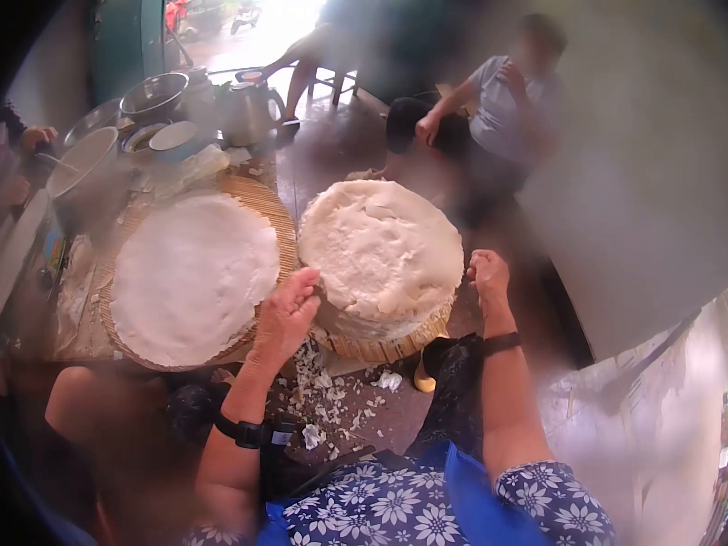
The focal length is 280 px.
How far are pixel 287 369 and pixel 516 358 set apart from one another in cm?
69.1

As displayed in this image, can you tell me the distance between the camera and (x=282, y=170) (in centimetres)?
126.0

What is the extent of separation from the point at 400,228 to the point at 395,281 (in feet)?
0.42

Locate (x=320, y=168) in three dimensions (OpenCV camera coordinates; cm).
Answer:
(-23.3, -53.7, 135.5)

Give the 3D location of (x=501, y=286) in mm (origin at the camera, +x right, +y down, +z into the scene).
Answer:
(234, 23, 434)

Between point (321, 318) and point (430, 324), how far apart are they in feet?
0.89

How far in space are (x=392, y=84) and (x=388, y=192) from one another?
1.76 meters

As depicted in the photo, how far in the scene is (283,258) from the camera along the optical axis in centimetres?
47.4

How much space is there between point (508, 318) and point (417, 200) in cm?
37.5

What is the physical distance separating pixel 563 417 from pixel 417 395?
2.384 ft

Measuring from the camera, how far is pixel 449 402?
454mm

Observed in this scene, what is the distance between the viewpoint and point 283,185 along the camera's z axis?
1.22 meters

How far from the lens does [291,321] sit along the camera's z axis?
324mm

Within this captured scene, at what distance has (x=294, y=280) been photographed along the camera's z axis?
0.35 metres

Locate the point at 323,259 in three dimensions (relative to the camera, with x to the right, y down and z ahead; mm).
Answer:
(-80, -27, 546)

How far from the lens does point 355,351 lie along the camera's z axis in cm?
61.5

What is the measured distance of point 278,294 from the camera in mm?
337

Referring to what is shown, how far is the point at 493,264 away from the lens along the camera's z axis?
46.2cm
